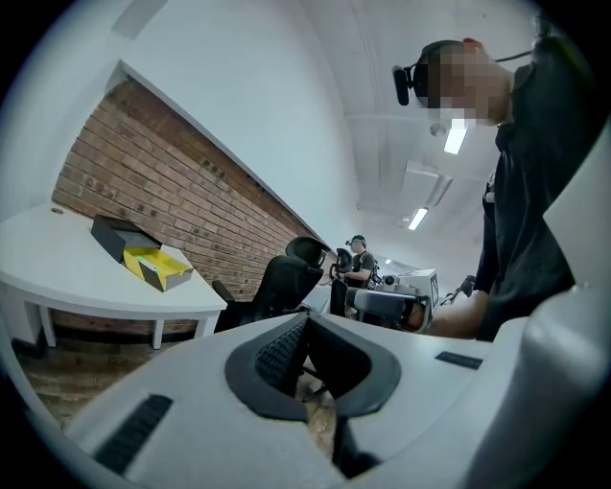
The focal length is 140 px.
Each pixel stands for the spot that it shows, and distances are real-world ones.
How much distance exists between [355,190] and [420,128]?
1.852 m

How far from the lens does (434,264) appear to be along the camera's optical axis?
329.2 cm

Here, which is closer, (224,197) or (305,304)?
(224,197)

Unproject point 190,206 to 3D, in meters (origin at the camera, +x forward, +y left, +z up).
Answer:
(0.746, 0.712, 0.232)

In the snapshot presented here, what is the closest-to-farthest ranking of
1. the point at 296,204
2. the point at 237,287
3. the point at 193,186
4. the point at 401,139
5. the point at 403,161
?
the point at 193,186, the point at 237,287, the point at 296,204, the point at 401,139, the point at 403,161

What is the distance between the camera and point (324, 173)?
68.53 inches

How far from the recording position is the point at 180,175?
2.092 feet

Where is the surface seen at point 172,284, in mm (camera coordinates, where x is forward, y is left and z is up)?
(378, 446, -136)

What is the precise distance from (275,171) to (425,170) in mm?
2216

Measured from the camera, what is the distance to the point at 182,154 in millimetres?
601

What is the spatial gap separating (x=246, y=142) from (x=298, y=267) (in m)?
0.858

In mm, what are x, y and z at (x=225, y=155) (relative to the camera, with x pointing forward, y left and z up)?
(825, 544, 605)

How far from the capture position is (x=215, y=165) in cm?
79.2

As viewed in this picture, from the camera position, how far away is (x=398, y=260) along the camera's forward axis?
3.785m

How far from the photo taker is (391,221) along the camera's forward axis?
12.701 ft

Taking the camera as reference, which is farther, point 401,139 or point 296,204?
point 401,139

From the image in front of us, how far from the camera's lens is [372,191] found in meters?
3.193

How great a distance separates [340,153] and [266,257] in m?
1.859

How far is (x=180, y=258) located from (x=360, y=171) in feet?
10.618

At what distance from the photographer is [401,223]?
366.7 centimetres

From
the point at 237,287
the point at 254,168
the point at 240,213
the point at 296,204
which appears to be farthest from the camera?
the point at 296,204

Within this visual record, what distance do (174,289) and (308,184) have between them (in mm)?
1478

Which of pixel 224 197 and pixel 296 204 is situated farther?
pixel 296 204
